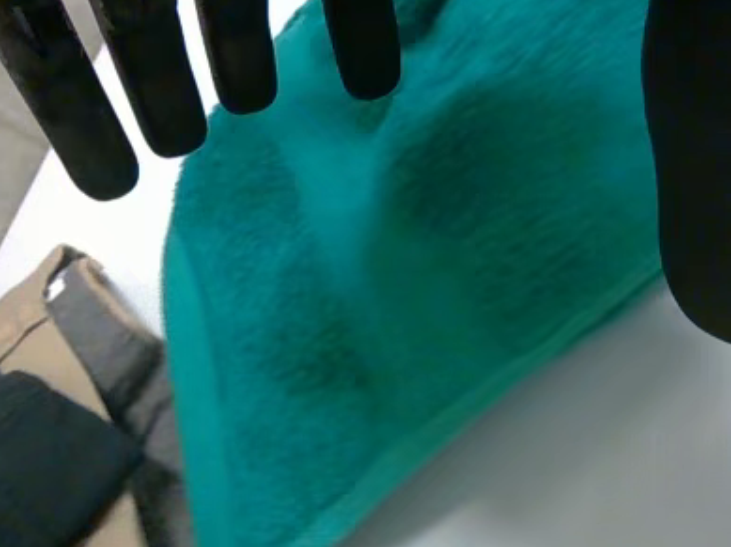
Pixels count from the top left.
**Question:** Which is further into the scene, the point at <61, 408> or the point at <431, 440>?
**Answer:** point at <61, 408>

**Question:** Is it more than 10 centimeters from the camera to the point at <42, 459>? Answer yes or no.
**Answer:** yes

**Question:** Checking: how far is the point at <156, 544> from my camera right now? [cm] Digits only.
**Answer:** 20.3

